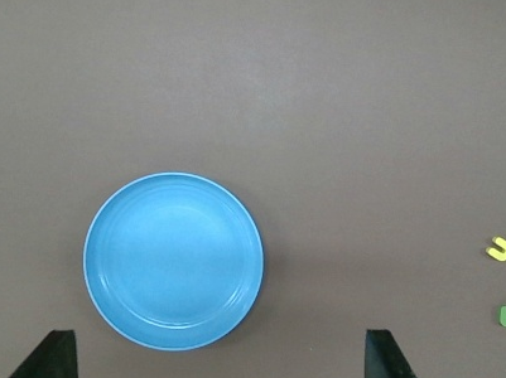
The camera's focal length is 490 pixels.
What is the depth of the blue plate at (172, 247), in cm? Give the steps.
Real span ≈ 19.8 cm
Edge pixels: (85, 261), (263, 261)
Apparent span = 263 - 85 = 178 px
Depth = focal length * real span / apparent span = 490 * 19.8 / 178 = 54.5 cm
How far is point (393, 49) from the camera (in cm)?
55.8
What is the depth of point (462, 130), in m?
0.56
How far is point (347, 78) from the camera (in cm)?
55.8
